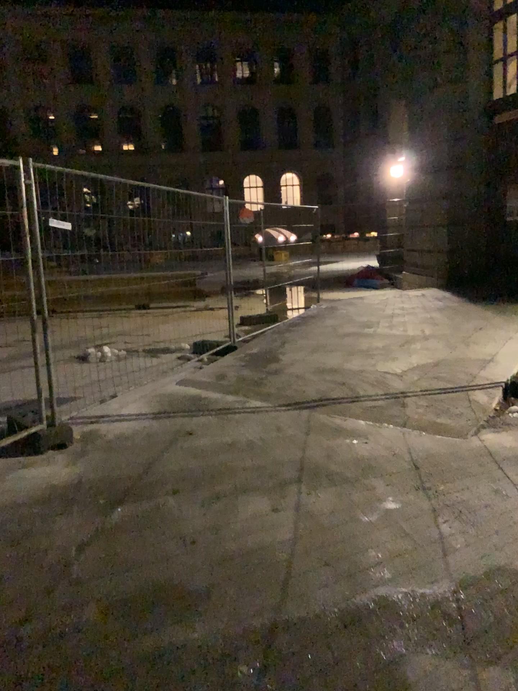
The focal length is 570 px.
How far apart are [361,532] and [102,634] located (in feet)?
4.17

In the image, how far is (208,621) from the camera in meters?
2.16

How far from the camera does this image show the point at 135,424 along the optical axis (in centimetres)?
448

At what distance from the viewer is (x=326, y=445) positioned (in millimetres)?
3973

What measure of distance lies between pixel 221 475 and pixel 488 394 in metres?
2.60

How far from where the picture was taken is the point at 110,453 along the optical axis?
3891 millimetres

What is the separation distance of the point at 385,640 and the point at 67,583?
4.31ft

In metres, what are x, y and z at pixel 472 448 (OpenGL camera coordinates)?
(1.41, -0.73, -3.79)

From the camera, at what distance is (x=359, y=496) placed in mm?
3152

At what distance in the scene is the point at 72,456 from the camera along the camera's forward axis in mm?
3844

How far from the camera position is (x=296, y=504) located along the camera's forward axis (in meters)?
3.08

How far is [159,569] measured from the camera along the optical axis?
2.50 meters

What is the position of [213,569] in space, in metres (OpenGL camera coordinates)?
(-0.19, -1.00, -2.49)

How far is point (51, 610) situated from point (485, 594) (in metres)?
1.71

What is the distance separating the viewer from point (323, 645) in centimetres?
201

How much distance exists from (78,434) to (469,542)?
2.81 meters

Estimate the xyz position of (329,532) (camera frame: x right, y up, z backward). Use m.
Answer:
(0.34, -0.94, -2.78)
